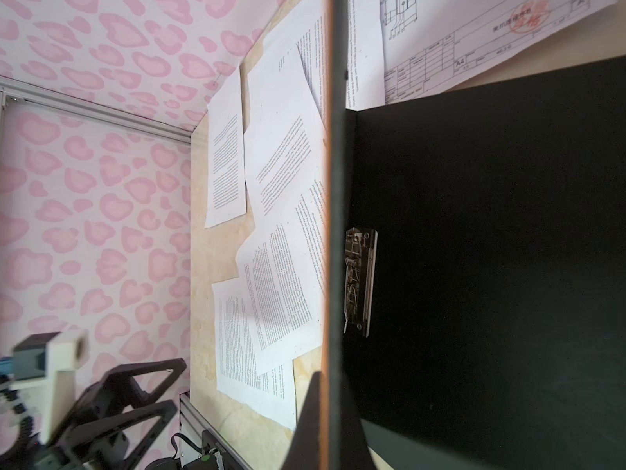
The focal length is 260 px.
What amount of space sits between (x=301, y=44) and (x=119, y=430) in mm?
471

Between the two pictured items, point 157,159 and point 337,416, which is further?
point 157,159

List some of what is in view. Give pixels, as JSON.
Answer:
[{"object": "metal spine clip", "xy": [358, 281]}]

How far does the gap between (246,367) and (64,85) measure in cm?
74.3

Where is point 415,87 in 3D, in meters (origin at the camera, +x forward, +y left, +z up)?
(0.235, -0.094, 0.126)

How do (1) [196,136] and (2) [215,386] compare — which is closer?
(2) [215,386]

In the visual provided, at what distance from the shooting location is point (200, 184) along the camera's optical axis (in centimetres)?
72.1

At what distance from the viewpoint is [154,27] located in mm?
510

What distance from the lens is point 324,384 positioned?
84mm

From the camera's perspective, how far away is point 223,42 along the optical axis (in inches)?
21.34

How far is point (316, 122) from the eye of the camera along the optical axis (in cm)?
34.3

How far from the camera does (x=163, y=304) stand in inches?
30.88

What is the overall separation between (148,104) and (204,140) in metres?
0.176

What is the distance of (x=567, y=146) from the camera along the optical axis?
0.462 feet

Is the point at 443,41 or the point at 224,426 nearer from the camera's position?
the point at 443,41

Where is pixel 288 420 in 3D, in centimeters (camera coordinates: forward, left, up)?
(36.3, 3.2, -23.8)

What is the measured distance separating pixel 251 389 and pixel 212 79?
0.633m

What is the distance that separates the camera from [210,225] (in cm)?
64.4
